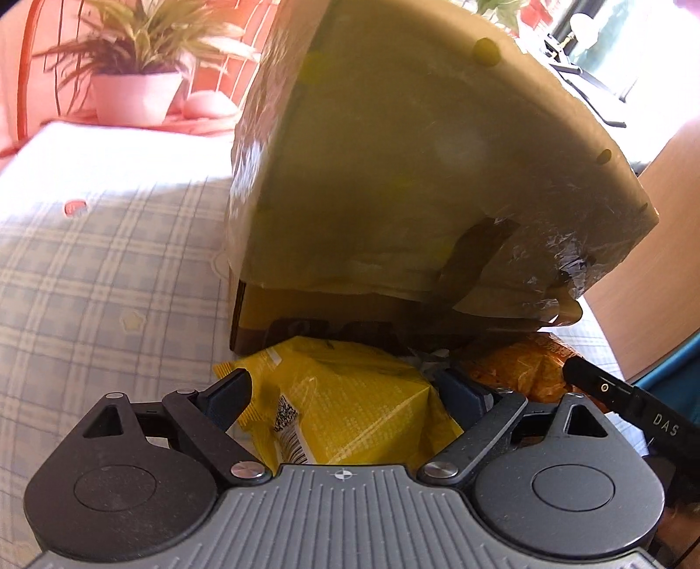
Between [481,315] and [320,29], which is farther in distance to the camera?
[481,315]

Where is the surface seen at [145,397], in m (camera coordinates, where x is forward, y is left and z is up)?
(0.168, 0.123, -0.063)

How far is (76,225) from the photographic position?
210mm

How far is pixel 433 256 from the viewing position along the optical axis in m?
0.15

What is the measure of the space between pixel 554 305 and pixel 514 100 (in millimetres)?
190

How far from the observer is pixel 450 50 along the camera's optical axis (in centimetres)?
7.2

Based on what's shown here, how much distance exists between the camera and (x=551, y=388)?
0.19 metres

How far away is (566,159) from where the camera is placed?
10.9 centimetres

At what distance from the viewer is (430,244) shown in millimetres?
146

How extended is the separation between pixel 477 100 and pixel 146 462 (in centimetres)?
13.7

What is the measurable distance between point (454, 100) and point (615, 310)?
24.15 inches

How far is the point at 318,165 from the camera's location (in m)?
0.10

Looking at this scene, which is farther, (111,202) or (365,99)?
(111,202)

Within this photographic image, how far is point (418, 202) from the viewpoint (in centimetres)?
12.4

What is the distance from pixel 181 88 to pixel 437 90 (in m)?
0.44

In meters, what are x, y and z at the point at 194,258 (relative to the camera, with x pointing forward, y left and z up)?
(0.242, 0.120, 0.030)

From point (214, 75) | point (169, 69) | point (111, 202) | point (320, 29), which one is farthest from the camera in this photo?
point (214, 75)

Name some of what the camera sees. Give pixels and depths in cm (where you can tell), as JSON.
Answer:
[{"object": "potted plant", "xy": [135, 83], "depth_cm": 30.8}, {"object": "cardboard box", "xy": [393, 174], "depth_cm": 11.1}, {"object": "checked tablecloth", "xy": [109, 272], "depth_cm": 20.3}, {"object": "yellow snack bag", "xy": [350, 402]}]
